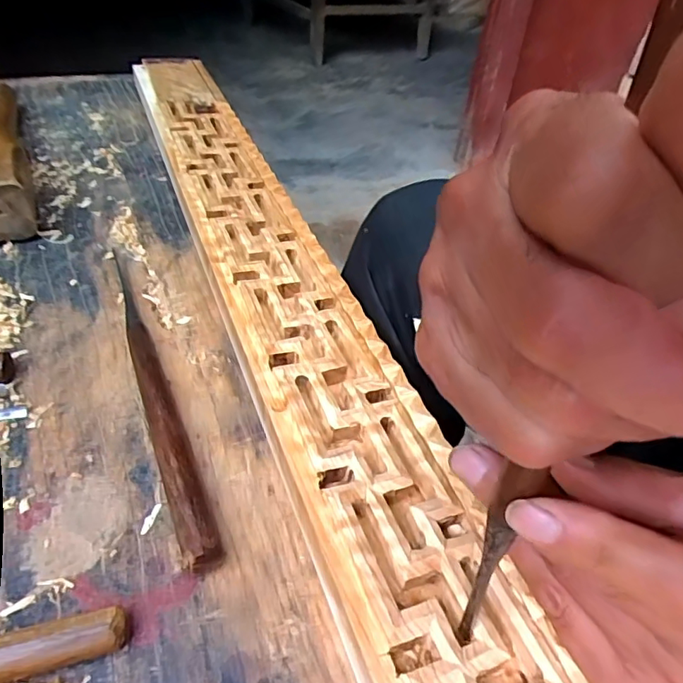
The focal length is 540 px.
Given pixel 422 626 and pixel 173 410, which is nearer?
pixel 422 626

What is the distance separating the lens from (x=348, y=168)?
1.630 meters

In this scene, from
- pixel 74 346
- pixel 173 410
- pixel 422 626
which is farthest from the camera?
pixel 74 346

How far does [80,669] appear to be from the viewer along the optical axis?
0.700 ft

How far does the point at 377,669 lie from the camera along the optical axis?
0.663ft

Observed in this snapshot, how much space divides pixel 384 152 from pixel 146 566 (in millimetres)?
1659

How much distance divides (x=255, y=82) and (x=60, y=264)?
201.1 centimetres

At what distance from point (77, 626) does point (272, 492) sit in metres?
0.101

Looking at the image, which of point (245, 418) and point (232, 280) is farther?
point (232, 280)

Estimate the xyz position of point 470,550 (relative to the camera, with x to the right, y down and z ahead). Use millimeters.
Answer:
(56, 91, 235)

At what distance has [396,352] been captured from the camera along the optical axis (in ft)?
1.208

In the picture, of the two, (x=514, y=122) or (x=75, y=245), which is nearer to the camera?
(x=514, y=122)

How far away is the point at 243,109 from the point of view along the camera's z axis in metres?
1.821

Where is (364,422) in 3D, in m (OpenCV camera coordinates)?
(0.012, 0.042, 0.283)

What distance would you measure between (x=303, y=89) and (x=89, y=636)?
2.183 meters

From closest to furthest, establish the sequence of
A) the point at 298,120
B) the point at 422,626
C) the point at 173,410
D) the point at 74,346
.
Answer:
the point at 422,626, the point at 173,410, the point at 74,346, the point at 298,120

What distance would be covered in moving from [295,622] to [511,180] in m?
0.201

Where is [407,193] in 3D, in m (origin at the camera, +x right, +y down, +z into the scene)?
(0.045, -0.100, 0.366)

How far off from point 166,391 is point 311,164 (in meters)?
1.458

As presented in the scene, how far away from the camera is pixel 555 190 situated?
100 mm

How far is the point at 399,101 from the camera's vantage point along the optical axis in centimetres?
215.3

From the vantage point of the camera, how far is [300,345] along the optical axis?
31.5 cm

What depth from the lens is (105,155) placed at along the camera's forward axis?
1.731 ft
